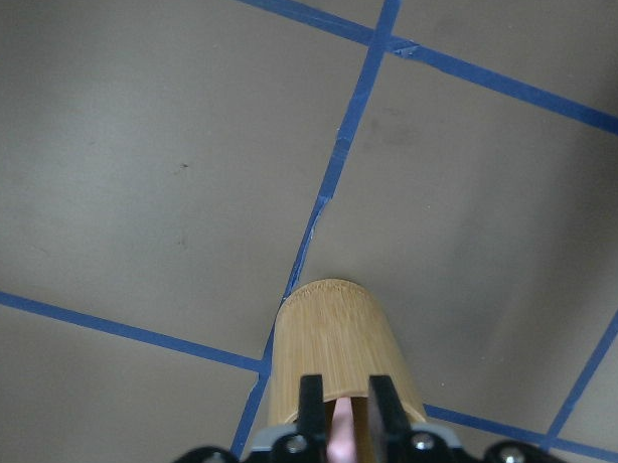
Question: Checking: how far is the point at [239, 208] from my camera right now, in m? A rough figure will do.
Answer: Somewhere near 0.31 meters.

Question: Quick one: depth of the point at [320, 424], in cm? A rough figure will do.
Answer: Roughly 12 centimeters.

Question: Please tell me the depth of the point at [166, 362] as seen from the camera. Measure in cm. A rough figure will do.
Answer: That's 34 centimeters.

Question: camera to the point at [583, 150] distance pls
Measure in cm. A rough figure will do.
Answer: I'd estimate 30 centimeters.

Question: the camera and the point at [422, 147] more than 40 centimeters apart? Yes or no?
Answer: No.

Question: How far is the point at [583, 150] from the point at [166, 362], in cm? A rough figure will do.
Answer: Straight line: 32 centimeters.

